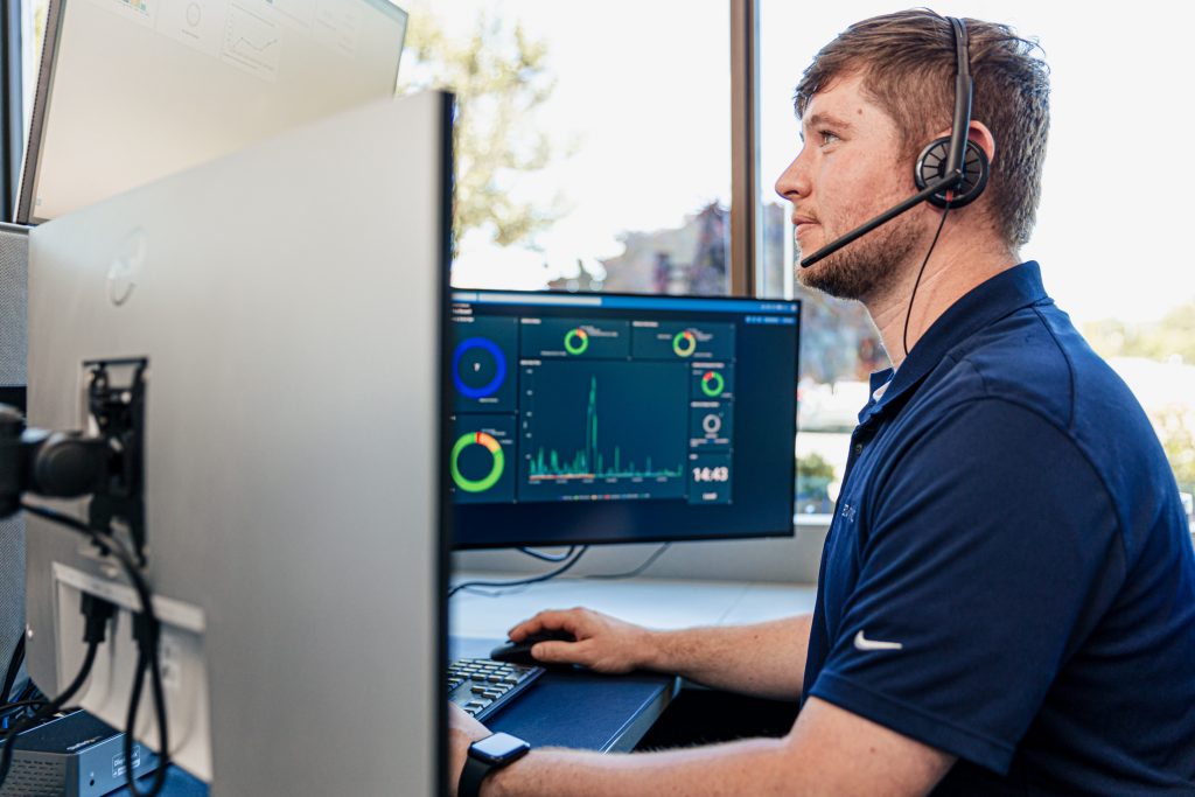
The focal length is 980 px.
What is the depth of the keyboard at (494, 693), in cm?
116.2
